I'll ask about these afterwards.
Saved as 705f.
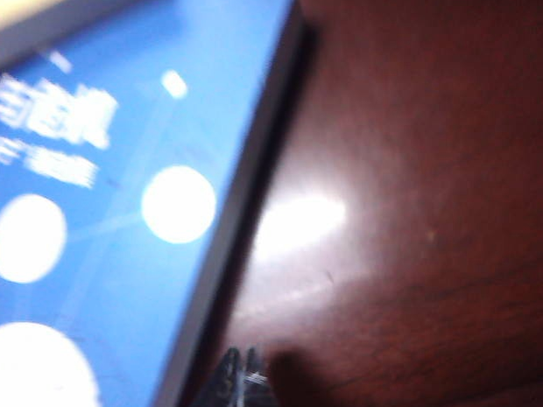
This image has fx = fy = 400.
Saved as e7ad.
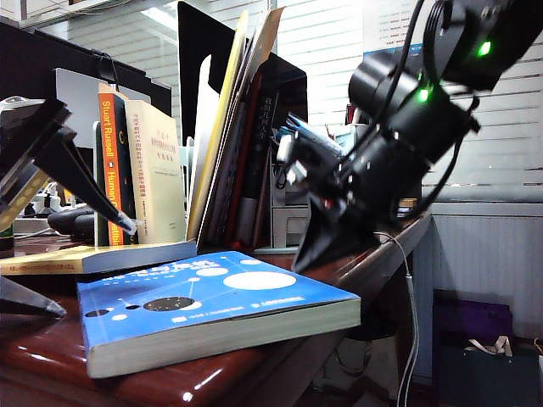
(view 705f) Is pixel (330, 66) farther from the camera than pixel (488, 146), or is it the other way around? pixel (330, 66)
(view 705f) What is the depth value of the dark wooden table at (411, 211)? 4.3 in
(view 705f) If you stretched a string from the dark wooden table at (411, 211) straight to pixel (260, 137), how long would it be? 2.0 in
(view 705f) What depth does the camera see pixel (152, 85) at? 5.1 in
